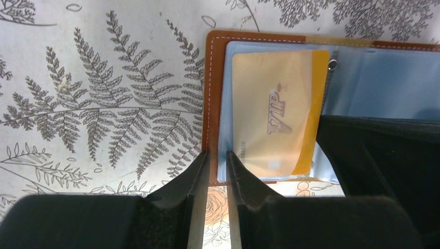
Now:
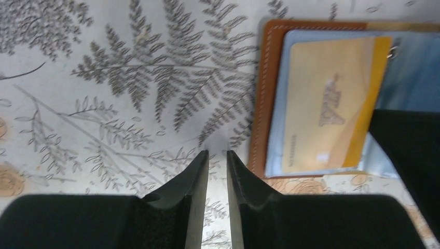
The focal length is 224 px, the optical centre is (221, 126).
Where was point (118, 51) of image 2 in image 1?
[42, 100]
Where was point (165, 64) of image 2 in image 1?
[91, 108]
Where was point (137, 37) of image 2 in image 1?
[59, 85]
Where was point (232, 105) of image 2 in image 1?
[163, 139]
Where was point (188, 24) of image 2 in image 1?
[107, 71]
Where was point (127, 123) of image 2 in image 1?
[63, 163]
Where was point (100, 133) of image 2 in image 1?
[36, 175]
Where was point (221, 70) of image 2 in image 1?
[146, 108]
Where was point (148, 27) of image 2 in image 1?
[68, 76]
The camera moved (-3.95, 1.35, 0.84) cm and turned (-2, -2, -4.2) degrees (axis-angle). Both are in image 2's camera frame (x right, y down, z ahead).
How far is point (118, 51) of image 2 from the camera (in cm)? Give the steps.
In image 1: (42, 100)
Lens distortion: small
Without the rotation = (42, 100) rotated by (2, 2, 4.2) degrees = (56, 80)
Parallax in x = 56 − 118 = -62 px
Pixels from centre = 56 − 221 = -165 px
Depth = (focal length × move right − pixels from centre × move ahead) / parallax = (224 × (-3.95) − (-165) × 0.84) / (-62) = (-884.8 − (-138.6)) / (-62) = -746.2 / (-62) = 12.0 cm
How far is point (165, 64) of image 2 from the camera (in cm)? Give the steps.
In image 1: (91, 108)
Lens distortion: small
Without the rotation = (91, 108) rotated by (2, 2, 4.2) degrees = (103, 91)
Parallax in x = 103 − 165 = -62 px
Pixels from centre = 103 − 221 = -118 px
Depth = (focal length × move right − pixels from centre × move ahead) / parallax = (224 × (-3.95) − (-118) × 0.84) / (-62) = (-884.8 − (-99.12)) / (-62) = -785.68 / (-62) = 12.7 cm
